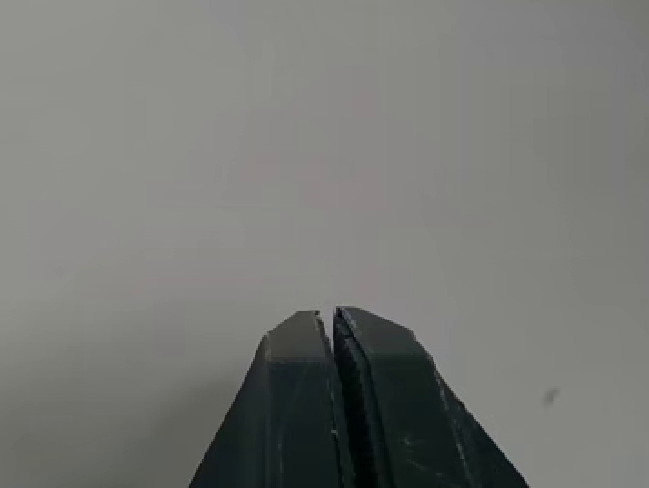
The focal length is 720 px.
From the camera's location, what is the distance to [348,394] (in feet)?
0.254

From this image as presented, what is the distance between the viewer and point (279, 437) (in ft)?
0.218

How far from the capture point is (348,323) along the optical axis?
3.38 inches

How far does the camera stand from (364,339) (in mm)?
81

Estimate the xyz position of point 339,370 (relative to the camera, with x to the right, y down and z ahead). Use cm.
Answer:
(0.2, 1.5, 8.2)

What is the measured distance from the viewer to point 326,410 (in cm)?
7.0

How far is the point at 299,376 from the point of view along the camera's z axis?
74mm

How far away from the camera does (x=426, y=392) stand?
7.3 cm

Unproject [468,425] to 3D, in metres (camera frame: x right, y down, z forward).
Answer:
(0.014, 0.018, 0.071)

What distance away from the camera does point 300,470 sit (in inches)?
2.50

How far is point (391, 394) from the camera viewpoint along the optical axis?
0.236 feet
